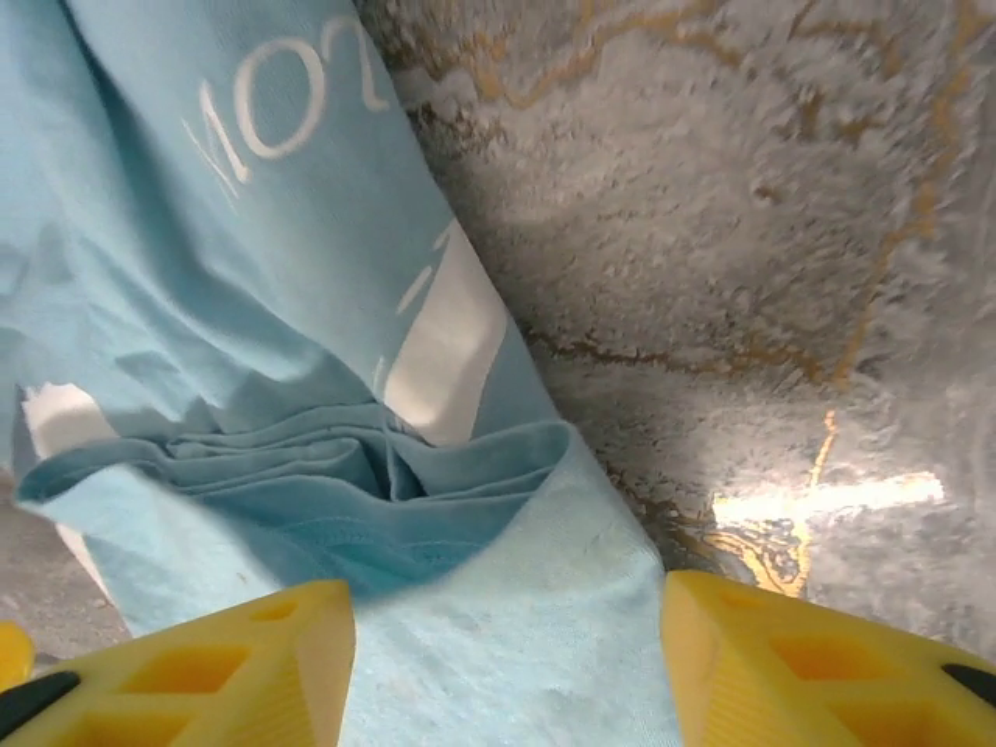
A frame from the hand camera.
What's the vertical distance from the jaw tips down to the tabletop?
To bring its tips level with the tabletop, the hand must descend 1.7 in.
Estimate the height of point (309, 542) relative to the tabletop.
Relative to the tabletop, the height of point (309, 542) is 0.7 in.
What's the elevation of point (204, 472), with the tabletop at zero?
Point (204, 472) is 0.6 in above the tabletop.
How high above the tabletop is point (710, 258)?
Point (710, 258) is 0.0 in above the tabletop.
